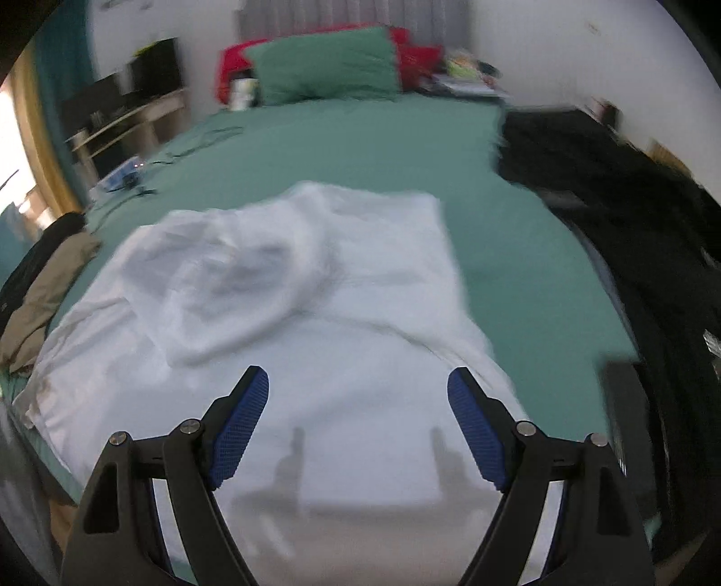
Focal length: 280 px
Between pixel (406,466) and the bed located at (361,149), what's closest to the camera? Pixel (406,466).
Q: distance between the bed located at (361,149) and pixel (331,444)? Around 484 mm.
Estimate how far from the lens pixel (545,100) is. Around 1223 mm.
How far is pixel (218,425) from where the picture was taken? Around 70 mm.
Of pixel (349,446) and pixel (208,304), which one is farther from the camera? Pixel (208,304).
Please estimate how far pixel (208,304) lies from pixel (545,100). Around 2245 mm.
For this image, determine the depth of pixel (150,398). Around 177 mm.
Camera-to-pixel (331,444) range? Around 154 mm.
